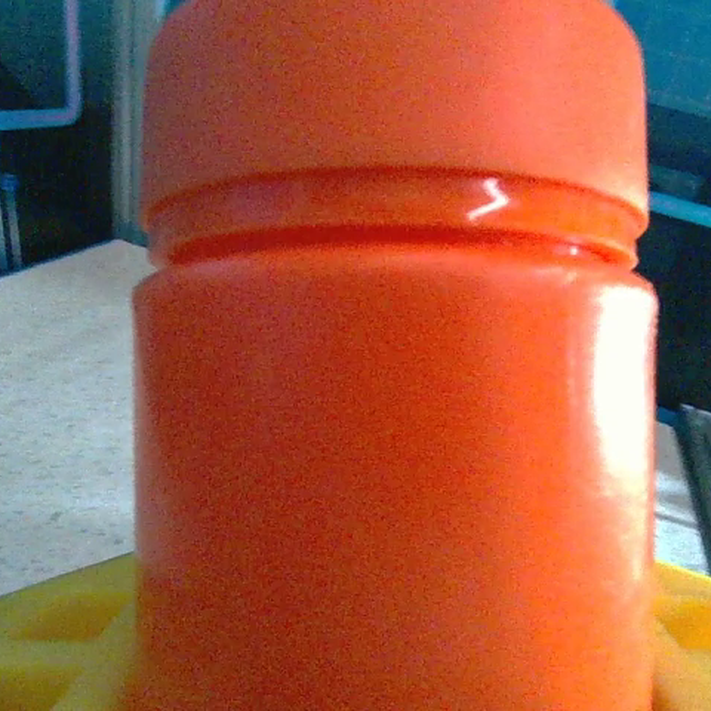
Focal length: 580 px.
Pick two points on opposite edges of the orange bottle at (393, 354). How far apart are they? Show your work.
Physical span ≈ 4.9 cm
Edges: (136, 353), (652, 357)
Apparent span = sqrt((652 - 136)^2 + (357 - 353)^2) = 516 px
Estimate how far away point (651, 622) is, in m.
0.055
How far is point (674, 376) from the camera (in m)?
0.644
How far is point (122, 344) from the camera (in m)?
0.531
